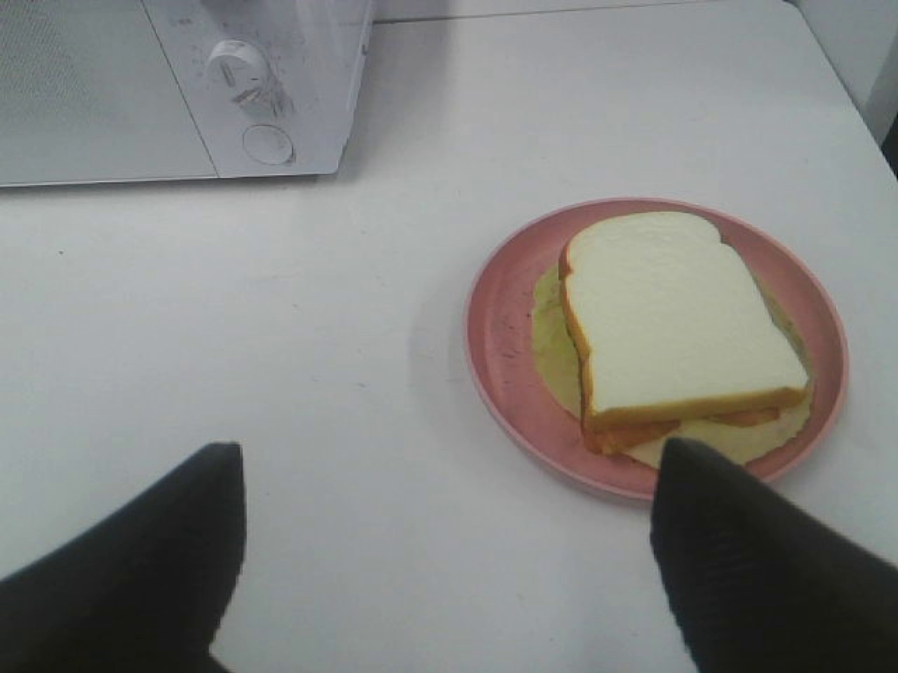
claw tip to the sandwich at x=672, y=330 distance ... 27.5 cm
